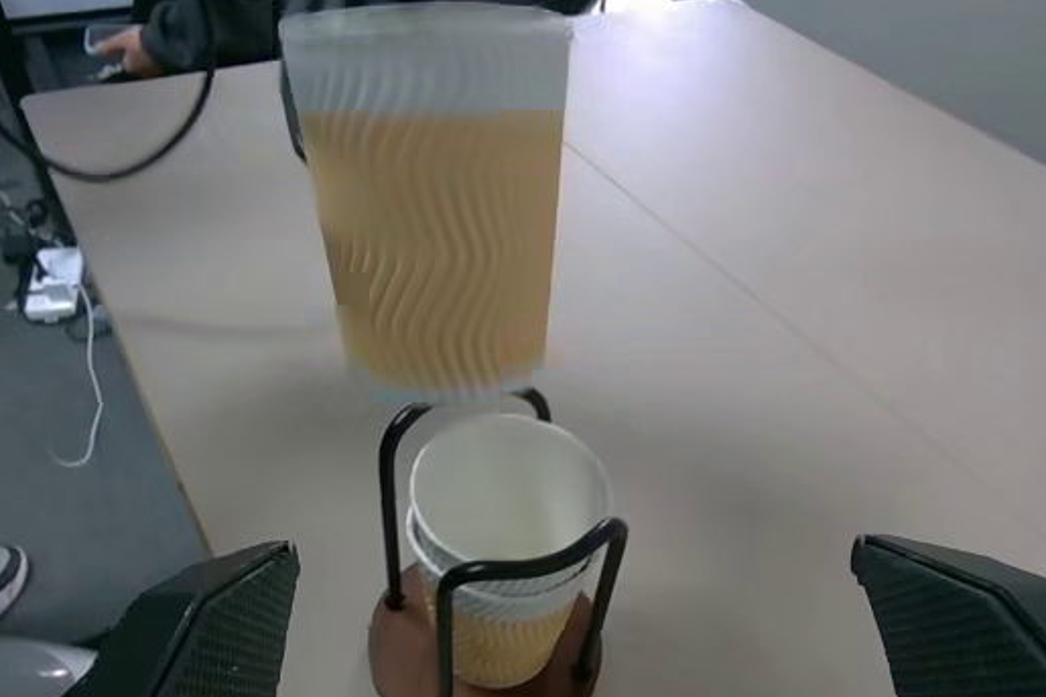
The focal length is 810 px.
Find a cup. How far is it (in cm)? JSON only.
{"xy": [425, 102], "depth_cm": 18.4}
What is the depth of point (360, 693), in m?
0.347
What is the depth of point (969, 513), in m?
0.439
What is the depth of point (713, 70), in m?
0.800
